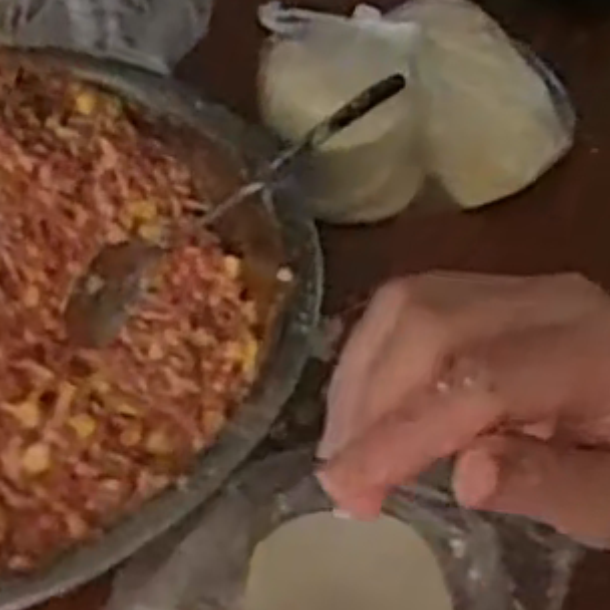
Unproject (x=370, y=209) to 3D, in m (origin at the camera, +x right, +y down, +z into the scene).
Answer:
(0.032, -0.047, 0.588)

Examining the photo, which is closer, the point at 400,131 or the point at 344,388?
the point at 344,388

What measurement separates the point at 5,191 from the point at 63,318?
2.20 inches

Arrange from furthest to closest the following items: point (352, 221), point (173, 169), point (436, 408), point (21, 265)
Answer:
point (352, 221) → point (173, 169) → point (21, 265) → point (436, 408)

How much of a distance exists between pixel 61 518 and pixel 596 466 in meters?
0.194

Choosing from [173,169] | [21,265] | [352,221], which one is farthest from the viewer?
[352,221]

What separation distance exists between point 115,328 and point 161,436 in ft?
0.191

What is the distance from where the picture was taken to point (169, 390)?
0.465 m

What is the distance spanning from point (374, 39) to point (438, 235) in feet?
0.340

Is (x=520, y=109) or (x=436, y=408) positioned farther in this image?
(x=520, y=109)

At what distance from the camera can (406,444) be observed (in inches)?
11.71

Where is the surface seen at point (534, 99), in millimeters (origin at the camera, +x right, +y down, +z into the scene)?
(118, -106, 614)

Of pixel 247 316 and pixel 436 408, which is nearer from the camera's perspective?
pixel 436 408

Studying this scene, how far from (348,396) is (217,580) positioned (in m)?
0.090

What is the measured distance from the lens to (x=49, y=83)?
1.680ft

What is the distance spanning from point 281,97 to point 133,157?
83mm

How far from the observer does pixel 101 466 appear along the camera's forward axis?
43.9 centimetres

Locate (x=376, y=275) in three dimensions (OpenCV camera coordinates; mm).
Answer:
(36, -15, 605)

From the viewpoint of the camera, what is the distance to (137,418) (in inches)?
17.88

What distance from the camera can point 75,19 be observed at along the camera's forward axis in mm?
689

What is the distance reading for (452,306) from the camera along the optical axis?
0.321m

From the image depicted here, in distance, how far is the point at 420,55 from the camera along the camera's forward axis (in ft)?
1.938

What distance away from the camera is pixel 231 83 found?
783 mm
